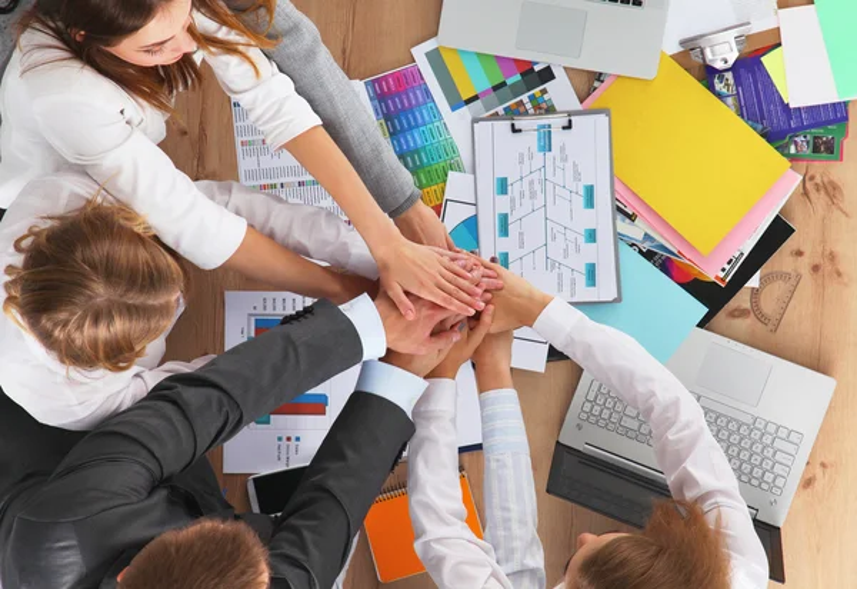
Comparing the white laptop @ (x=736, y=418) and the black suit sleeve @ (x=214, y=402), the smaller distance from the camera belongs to the black suit sleeve.
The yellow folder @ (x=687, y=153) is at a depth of 190 cm.
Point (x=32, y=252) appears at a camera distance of 152 cm.
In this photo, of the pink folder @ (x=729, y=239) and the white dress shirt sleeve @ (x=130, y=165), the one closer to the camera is the white dress shirt sleeve.
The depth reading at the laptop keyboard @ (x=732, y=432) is 185 cm.
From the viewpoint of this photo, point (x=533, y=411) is 189 cm away.
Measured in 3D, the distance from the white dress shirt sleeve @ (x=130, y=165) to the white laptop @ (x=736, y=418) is 97 cm.
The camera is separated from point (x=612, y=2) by 191 cm.
